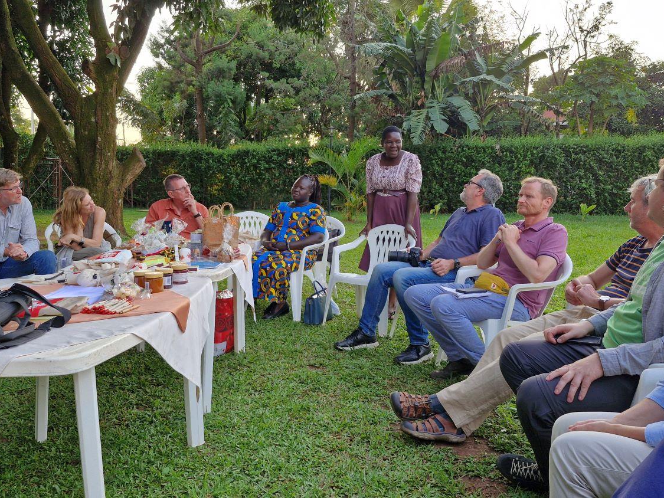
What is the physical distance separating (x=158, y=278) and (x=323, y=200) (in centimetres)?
1316

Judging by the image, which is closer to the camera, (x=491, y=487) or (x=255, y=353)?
(x=491, y=487)

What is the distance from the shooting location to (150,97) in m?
28.6

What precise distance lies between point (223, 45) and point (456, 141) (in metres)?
12.4

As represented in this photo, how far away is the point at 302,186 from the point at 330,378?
7.65 feet

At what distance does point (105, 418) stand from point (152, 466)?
71cm

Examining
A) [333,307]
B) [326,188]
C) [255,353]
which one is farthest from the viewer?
[326,188]

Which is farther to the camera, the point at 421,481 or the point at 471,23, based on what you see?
the point at 471,23

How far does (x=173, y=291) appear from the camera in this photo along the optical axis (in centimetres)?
279

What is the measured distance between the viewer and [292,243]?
562cm

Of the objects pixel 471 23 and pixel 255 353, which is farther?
pixel 471 23

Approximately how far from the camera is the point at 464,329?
12.1 ft

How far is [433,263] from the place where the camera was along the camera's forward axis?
4.46 m

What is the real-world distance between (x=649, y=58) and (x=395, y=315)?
29144 millimetres

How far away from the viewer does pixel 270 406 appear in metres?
3.46

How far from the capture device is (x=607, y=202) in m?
15.0

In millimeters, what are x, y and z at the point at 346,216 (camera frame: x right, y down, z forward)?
(364, -801, 13899)

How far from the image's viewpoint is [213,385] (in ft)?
12.4

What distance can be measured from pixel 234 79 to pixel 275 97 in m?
2.23

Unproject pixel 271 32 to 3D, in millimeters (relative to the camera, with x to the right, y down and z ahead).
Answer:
(-2721, -9756, 25128)

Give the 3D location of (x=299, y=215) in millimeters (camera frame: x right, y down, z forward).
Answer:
(-336, -350, 5749)

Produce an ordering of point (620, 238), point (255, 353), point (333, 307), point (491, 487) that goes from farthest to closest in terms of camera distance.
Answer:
1. point (620, 238)
2. point (333, 307)
3. point (255, 353)
4. point (491, 487)

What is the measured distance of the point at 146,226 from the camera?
4315 millimetres
